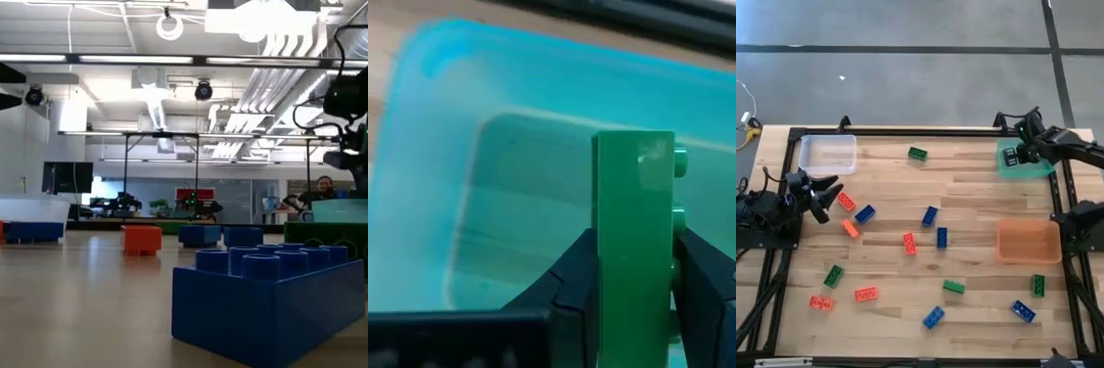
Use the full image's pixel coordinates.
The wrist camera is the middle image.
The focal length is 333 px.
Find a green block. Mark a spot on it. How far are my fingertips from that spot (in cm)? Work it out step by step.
Where the fingertips would meet: pixel (633, 241), depth ≈ 10.9 cm
Green block: pixel (634, 193), depth ≈ 8.4 cm
Ahead = object depth − fingertip depth = 8.4 − 10.9 = -2.5 cm
Right of the fingertips ≈ -0.2 cm
Down from the fingertips ≈ -1.6 cm
Total distance = √(ahead² + right² + down²) = √((-2.5)² + (-0.2)² + (-1.6)²) = 3.0 cm
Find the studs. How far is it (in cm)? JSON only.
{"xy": [680, 160], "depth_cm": 8.9}
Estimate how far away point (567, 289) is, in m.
0.066
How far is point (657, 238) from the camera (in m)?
0.085
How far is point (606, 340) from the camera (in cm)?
8.6
